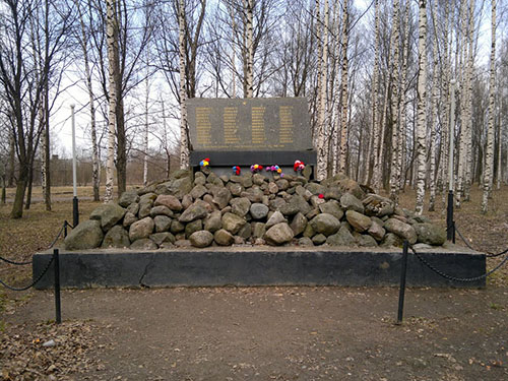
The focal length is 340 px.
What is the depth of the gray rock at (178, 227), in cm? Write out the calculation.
Edges: (170, 226), (184, 226)
Actual size ≈ 25.2 cm
Size in pixels = 184 - 170 = 14 px
Depth = focal length · actual size / size in pixels = 340 · 25.2 / 14 = 612.0 cm
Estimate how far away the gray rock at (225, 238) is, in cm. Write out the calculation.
Edges: (213, 237), (233, 237)
Actual size ≈ 33.5 cm
Size in pixels = 233 - 213 = 20 px
Depth = focal length · actual size / size in pixels = 340 · 33.5 / 20 = 569.5 cm
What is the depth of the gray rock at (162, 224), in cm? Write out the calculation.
Edges: (153, 220), (171, 220)
Actual size ≈ 31.7 cm
Size in pixels = 171 - 153 = 18 px
Depth = focal length · actual size / size in pixels = 340 · 31.7 / 18 = 598.8 cm
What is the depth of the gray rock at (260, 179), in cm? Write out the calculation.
Edges: (252, 179), (267, 179)
Actual size ≈ 30.8 cm
Size in pixels = 267 - 252 = 15 px
Depth = focal length · actual size / size in pixels = 340 · 30.8 / 15 = 698.1 cm
